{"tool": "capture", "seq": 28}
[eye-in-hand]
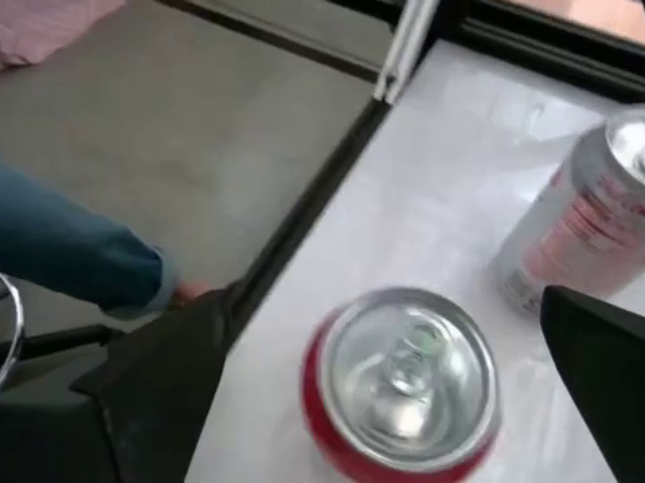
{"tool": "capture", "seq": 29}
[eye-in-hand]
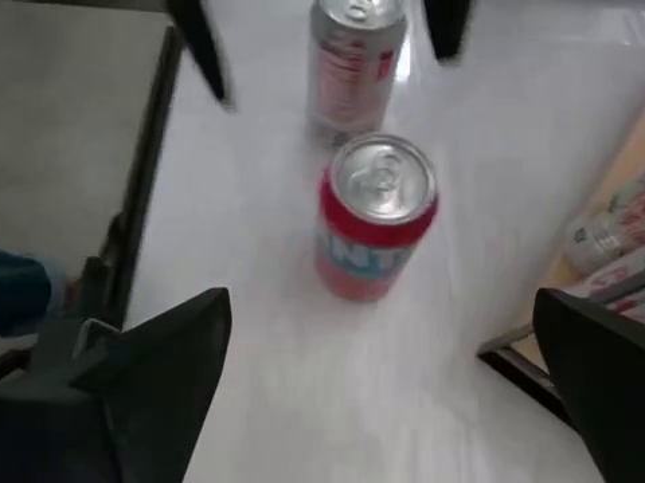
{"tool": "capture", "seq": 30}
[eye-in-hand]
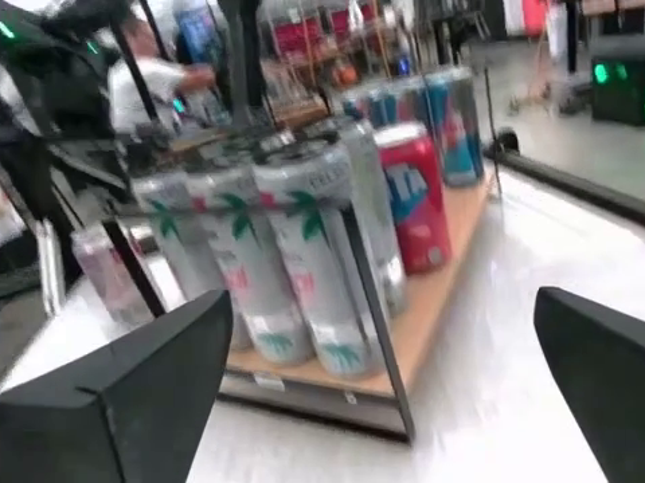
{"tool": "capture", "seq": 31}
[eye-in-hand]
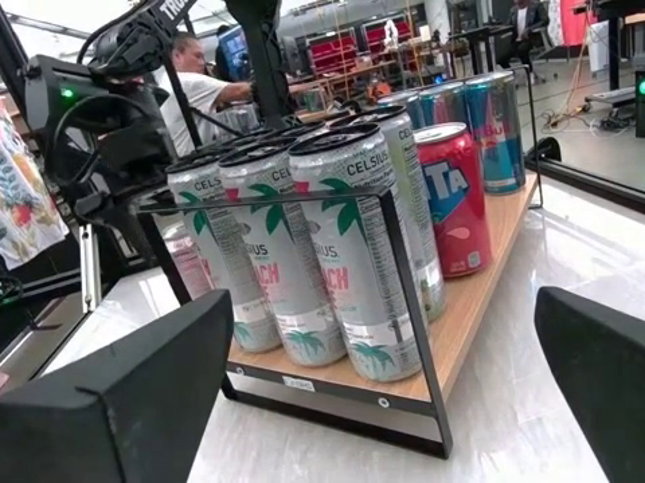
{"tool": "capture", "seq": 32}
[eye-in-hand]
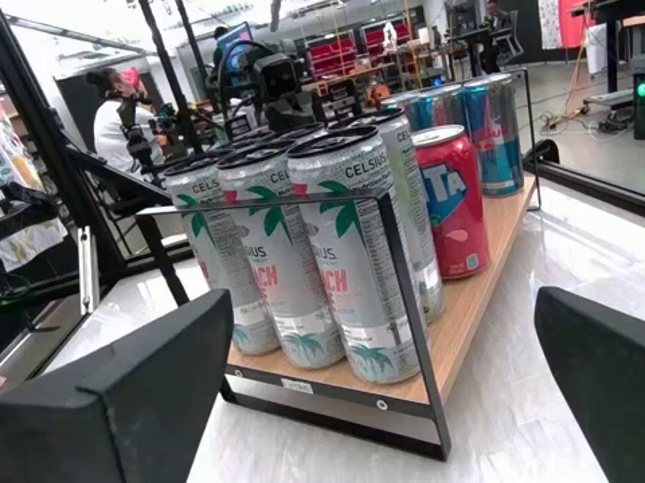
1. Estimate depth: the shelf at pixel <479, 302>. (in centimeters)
34.4 cm
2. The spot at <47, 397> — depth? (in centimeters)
6.1 cm
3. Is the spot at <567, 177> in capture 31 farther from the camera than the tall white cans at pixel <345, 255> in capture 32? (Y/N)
Y
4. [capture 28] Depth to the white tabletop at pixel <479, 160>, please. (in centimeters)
33.9 cm
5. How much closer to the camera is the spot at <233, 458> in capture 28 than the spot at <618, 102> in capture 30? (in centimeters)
283.7 cm
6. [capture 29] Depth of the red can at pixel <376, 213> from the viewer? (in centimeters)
21.8 cm
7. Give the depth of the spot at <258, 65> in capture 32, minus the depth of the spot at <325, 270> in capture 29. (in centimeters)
26.0 cm
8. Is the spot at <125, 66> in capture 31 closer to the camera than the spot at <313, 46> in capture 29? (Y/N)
N
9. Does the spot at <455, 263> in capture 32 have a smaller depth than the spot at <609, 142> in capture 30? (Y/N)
Y
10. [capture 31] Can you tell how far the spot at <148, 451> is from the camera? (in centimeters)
7.4 cm
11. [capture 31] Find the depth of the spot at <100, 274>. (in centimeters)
75.9 cm
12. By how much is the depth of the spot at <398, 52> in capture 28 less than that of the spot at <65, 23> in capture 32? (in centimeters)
290.3 cm
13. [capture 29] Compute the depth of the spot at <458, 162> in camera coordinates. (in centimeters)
38.0 cm
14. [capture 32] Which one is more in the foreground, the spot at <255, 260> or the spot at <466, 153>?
the spot at <255, 260>
